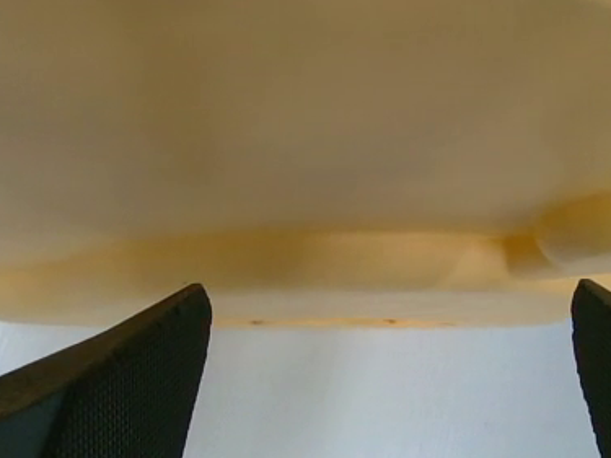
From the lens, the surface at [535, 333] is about 48.7cm away.
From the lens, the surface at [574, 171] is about 11.8cm away.
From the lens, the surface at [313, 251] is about 15.8cm away.
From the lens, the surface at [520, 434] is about 46.6cm away.
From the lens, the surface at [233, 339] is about 39.5cm away.
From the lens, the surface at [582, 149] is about 10.9cm away.
